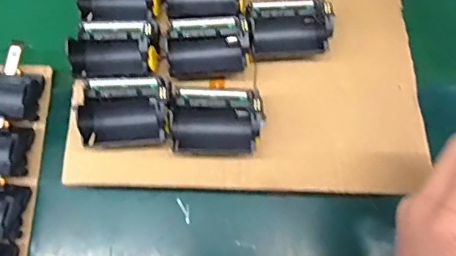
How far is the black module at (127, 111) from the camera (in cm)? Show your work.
Edges: (75, 111), (166, 111)
Real size ≈ 7.2 cm
Apparent size = 166 - 75 = 91 px
Focal length ≈ 470 px
Distance = focal length × real size / apparent size = 470 × 7.2 / 91 = 37.2 cm
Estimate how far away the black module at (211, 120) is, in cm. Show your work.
Edges: (169, 120), (263, 120)
Real size ≈ 7.4 cm
Apparent size = 263 - 169 = 94 px
Distance = focal length × real size / apparent size = 470 × 7.4 / 94 = 37.0 cm
